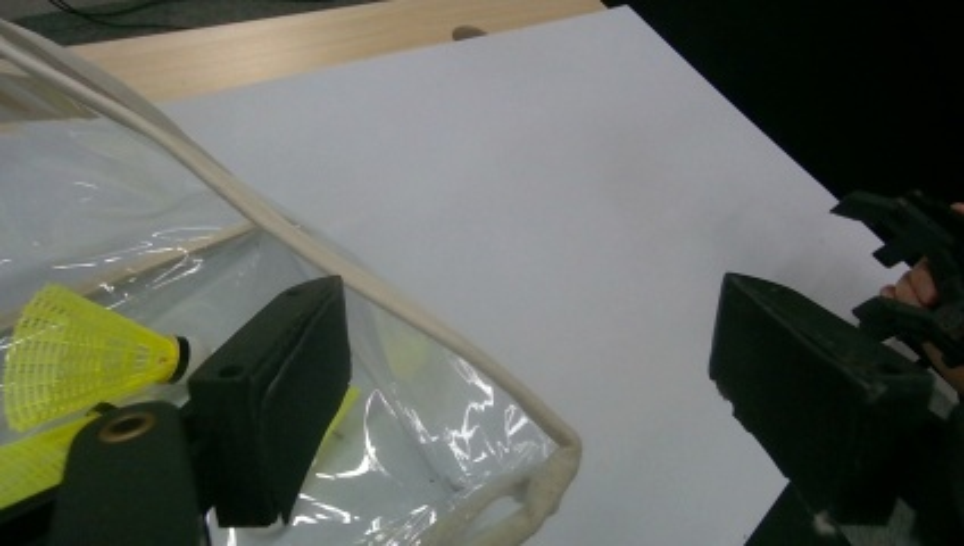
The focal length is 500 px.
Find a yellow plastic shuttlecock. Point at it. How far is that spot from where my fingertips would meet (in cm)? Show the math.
Where the fingertips would meet: pixel (524, 305), depth ≈ 11.4 cm
Yellow plastic shuttlecock: pixel (85, 358), depth ≈ 23.7 cm
Ahead = object depth - fingertip depth = 23.7 - 11.4 = 12.3 cm
Right of the fingertips ≈ -20.2 cm
Down from the fingertips ≈ 3.4 cm
Total distance = sqrt(ahead^2 + right^2 + down^2) = sqrt(12.3^2 + (-20.2)^2 + 3.4^2) = 23.9 cm
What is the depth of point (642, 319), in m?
0.40
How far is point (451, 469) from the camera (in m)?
0.30
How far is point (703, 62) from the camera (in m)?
0.67
